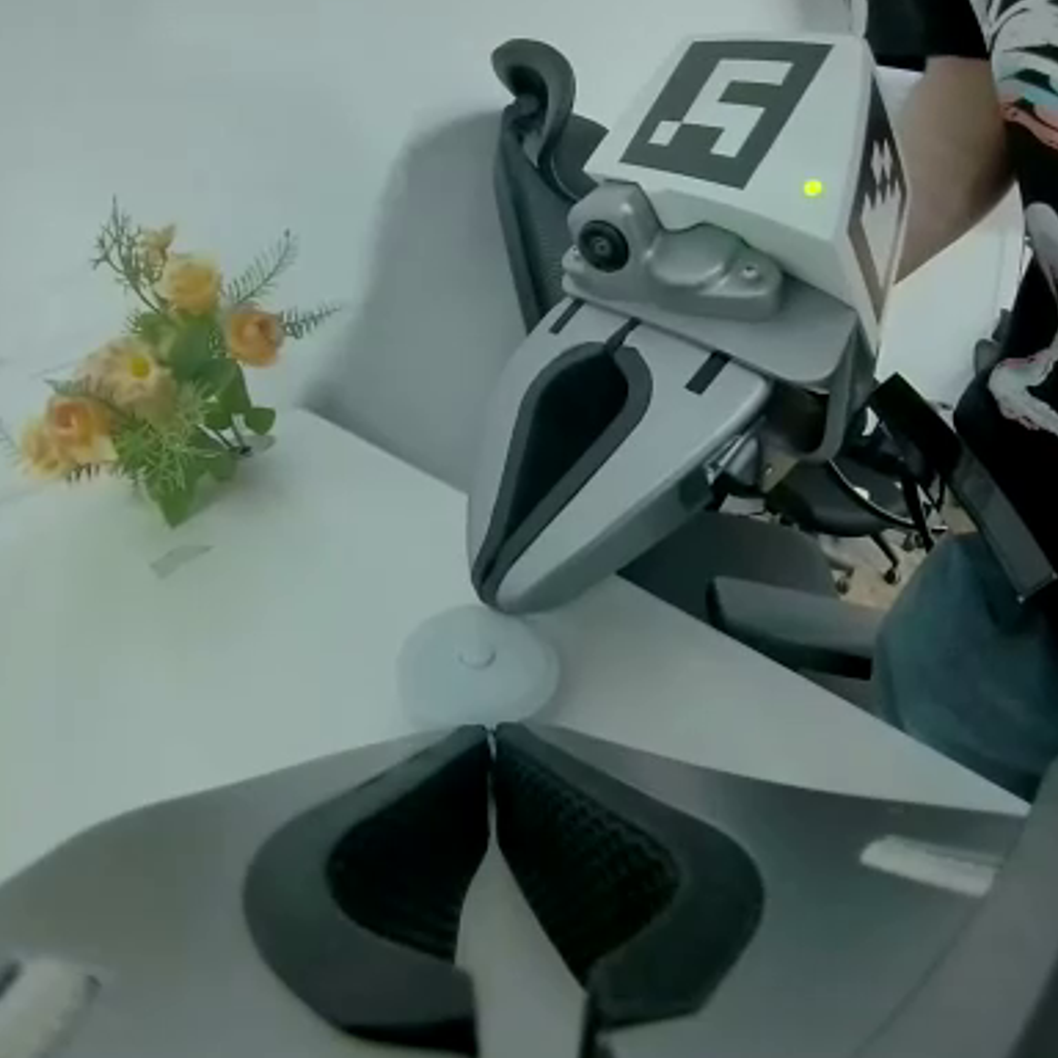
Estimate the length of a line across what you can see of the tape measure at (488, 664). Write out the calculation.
Physical size ≈ 5.4 cm
Edge pixels: (397, 669), (556, 661)
Size in the image = sqrt((556 - 397)^2 + (669 - 661)^2) = 159 px
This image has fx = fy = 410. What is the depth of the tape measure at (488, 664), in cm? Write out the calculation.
Depth = focal length * physical size / size in the image = 410 * 5.4 / 159 = 13.9 cm
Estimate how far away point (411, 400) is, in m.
0.540
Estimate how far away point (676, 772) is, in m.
0.074
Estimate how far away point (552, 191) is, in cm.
36.6
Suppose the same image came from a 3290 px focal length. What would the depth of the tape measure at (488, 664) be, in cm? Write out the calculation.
Depth = focal length * physical size / size in the image = 3290 * 5.4 / 159 = 111.7 cm
